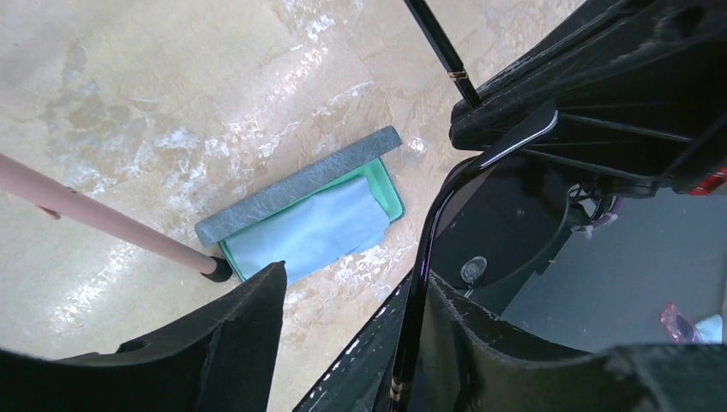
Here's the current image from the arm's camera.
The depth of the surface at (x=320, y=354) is 0.352 meters.
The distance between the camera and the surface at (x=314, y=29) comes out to 0.334 meters.
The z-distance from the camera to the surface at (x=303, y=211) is 0.330 meters.
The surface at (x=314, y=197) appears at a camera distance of 0.334 meters.
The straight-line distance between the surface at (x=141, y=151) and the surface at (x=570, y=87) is 0.308 meters.
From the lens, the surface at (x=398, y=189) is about 0.367 meters away.
